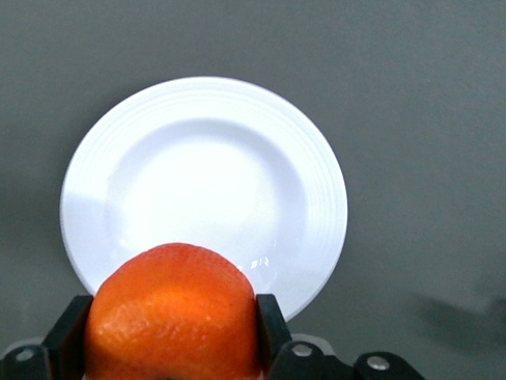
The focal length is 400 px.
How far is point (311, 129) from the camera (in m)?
0.293
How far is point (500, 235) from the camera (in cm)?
34.0
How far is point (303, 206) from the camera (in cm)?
31.3
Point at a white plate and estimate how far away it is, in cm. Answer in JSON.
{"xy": [208, 162], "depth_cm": 31.7}
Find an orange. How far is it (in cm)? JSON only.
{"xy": [171, 340], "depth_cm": 12.8}
